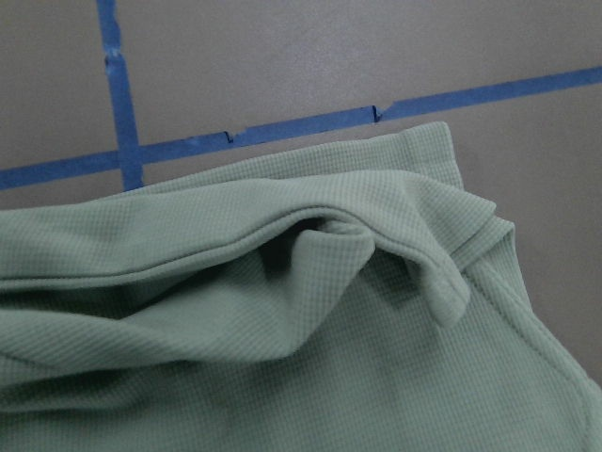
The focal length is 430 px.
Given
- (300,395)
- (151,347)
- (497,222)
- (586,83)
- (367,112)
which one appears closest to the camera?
(151,347)

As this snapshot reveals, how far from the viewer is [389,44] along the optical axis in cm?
23.9

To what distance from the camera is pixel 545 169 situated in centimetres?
22.4

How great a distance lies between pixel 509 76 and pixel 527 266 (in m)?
0.107

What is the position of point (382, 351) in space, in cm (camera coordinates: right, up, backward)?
(3.5, -5.5, -18.8)

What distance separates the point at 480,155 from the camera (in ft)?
0.729

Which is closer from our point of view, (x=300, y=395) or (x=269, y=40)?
(x=300, y=395)

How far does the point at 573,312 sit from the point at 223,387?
0.536ft

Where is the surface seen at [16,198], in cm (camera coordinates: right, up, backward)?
(-13.0, 1.2, -19.7)

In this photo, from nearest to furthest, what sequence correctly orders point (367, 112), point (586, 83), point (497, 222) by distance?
point (497, 222) → point (367, 112) → point (586, 83)

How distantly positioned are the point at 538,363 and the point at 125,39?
0.255 m

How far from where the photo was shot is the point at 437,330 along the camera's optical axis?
19.1 centimetres

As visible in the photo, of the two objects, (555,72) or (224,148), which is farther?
(555,72)

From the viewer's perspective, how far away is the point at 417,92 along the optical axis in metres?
0.229

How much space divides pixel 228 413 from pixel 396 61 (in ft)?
0.633

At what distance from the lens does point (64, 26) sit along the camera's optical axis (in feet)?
0.743

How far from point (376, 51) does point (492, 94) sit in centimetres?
6.7

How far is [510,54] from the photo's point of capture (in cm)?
24.6

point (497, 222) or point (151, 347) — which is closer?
point (151, 347)

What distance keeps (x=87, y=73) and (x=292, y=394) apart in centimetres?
18.3

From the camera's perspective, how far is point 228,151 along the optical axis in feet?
0.695

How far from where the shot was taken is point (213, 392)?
177 mm

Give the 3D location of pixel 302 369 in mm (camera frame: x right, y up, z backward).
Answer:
(0, -61, -182)
